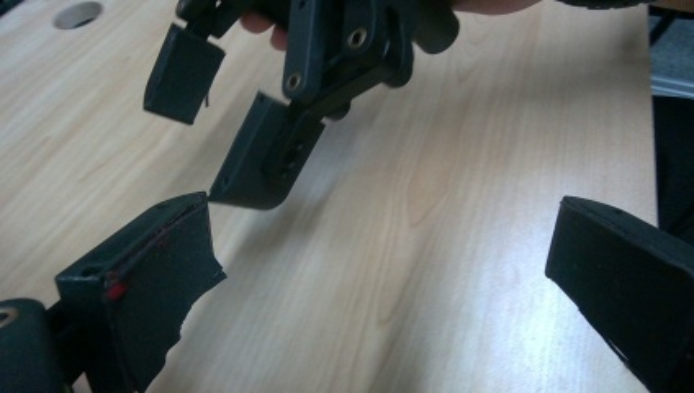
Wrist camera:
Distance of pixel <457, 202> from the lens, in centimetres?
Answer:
Looks like 21.2 cm.
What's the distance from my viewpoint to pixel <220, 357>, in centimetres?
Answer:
Its depth is about 17.7 cm.
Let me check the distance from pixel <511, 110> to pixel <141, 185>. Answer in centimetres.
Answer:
roughly 25.9 cm
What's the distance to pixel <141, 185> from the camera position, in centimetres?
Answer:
Roughly 23.8 cm.
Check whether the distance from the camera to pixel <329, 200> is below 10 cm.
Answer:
nope
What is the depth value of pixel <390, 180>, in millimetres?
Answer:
Pixel <390, 180> sits about 224 mm away.
